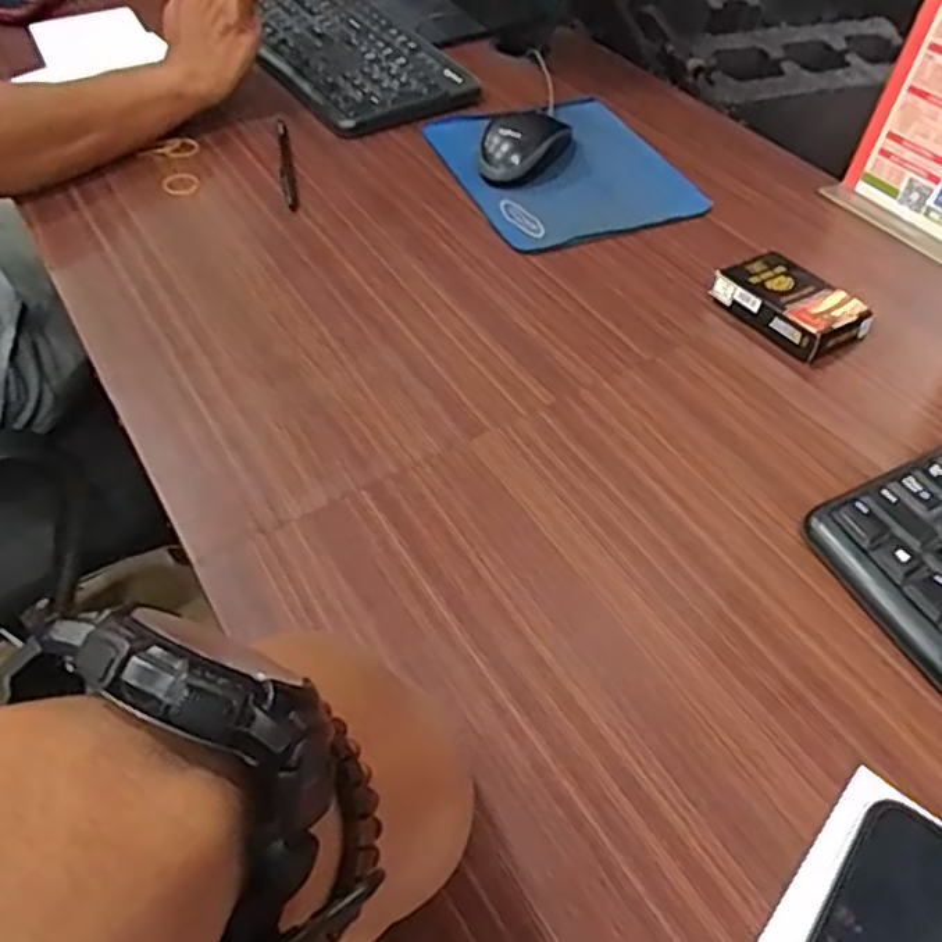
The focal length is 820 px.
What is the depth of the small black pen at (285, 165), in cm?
70.3
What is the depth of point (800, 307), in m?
0.550
